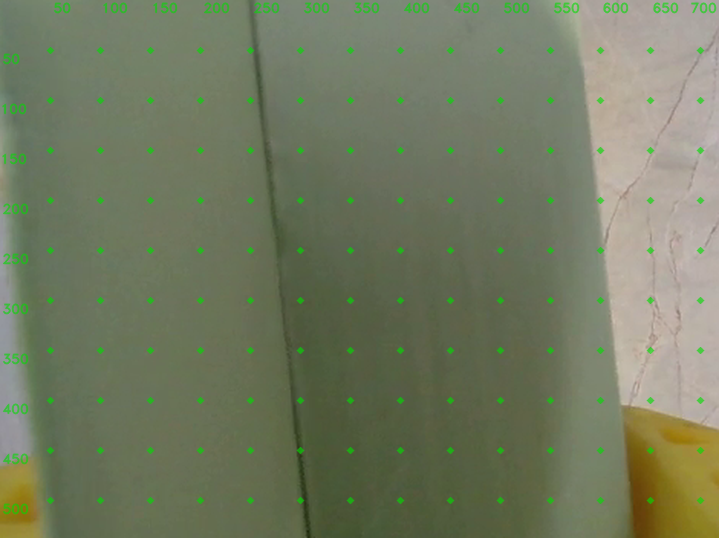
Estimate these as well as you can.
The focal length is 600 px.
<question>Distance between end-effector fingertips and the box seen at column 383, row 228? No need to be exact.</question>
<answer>5 cm.</answer>
